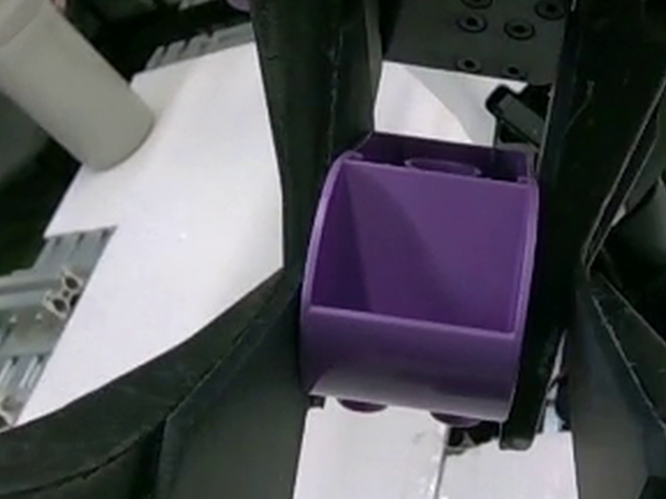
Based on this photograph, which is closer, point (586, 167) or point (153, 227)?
point (586, 167)

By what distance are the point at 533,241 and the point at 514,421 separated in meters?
0.03

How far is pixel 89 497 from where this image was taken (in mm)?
67

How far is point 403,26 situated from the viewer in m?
0.15

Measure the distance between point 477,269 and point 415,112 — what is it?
55.1 centimetres

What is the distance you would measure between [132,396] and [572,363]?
67 millimetres

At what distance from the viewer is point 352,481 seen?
0.52 meters

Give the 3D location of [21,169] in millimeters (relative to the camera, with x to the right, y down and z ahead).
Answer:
(-638, -170, 1991)

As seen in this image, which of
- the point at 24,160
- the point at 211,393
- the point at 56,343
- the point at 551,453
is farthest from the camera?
the point at 24,160

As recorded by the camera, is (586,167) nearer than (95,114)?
Yes

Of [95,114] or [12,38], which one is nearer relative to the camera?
[12,38]

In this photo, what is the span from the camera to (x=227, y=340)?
4.42 inches

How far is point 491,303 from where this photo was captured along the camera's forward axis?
0.452ft

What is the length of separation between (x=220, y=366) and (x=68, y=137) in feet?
2.54

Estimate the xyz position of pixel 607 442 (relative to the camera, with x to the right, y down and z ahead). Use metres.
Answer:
(0.030, 0.021, 0.098)

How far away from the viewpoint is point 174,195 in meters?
0.78

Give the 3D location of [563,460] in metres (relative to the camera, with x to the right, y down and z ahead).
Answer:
(0.114, 0.105, 0.447)

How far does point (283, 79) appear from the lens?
0.484 ft

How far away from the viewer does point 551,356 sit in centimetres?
15.0

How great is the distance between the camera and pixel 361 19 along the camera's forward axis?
14.4 centimetres

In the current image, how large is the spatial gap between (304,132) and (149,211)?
0.65m

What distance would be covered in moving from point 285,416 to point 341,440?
42.1 cm

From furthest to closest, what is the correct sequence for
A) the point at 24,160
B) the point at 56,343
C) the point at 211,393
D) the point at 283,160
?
the point at 24,160 → the point at 56,343 → the point at 283,160 → the point at 211,393
